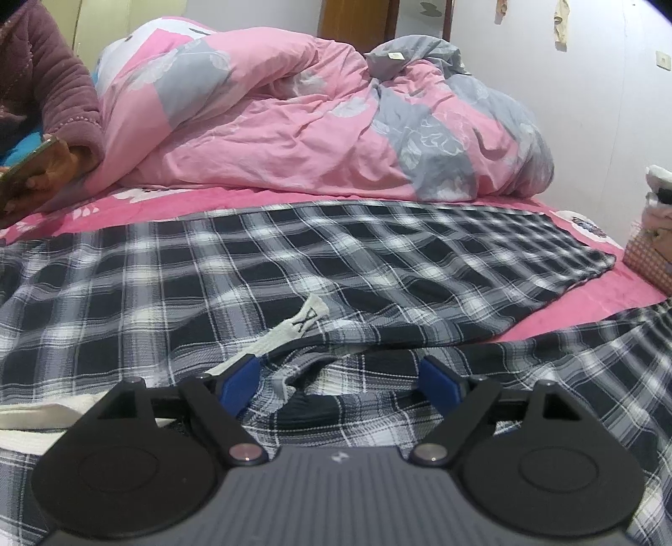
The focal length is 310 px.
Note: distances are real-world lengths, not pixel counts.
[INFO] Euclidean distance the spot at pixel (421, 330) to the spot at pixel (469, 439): 0.13 m.
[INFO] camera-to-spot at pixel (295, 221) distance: 0.33 m.
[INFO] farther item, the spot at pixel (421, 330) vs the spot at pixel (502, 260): The spot at pixel (502, 260).
